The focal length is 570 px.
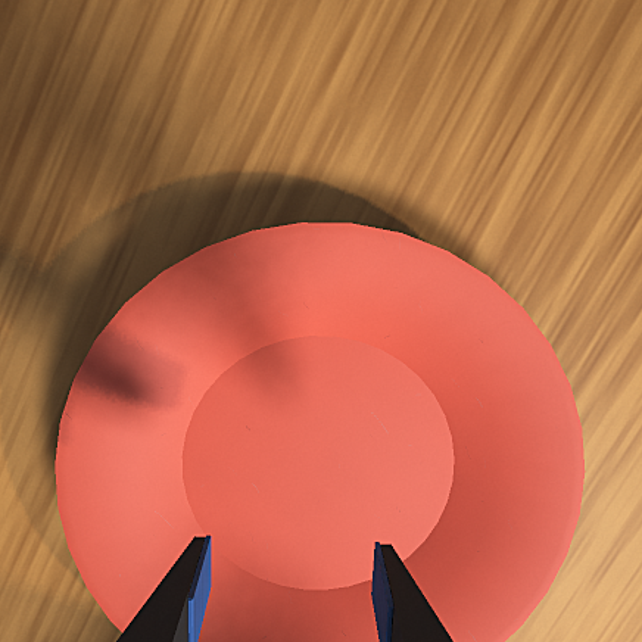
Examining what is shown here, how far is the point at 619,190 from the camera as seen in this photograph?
0.160m

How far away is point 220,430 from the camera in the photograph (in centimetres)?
16.3

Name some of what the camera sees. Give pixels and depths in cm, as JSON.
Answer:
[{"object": "plate", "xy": [321, 455], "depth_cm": 16.6}]

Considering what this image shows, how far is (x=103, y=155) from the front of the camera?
0.151 m

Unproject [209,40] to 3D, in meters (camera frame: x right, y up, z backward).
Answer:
(-0.029, 0.073, -0.147)

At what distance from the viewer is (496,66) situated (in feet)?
0.499

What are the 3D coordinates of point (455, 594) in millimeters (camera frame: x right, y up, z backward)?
(39, -80, -168)

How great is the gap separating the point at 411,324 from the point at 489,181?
0.045 meters

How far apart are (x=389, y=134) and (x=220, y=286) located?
2.41 inches

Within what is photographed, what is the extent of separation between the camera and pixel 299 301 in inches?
5.94

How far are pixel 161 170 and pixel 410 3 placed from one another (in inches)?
3.07

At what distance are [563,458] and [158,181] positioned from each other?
133 millimetres

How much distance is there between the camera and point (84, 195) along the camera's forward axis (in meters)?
0.153

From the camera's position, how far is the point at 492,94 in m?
0.153

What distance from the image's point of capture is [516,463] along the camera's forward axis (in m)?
0.161
